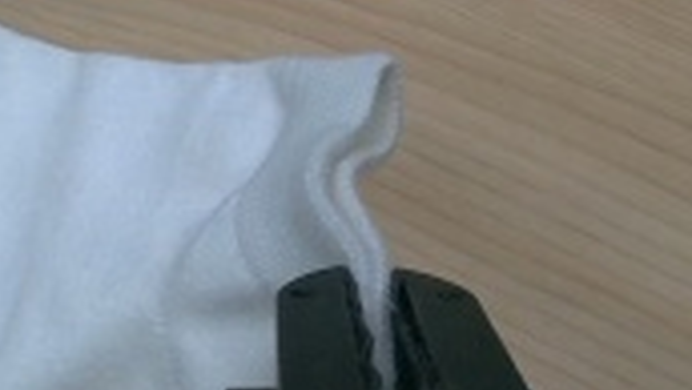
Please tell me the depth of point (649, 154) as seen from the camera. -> about 199mm
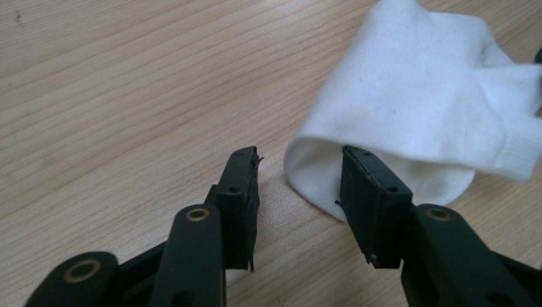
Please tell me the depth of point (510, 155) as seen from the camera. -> about 94mm
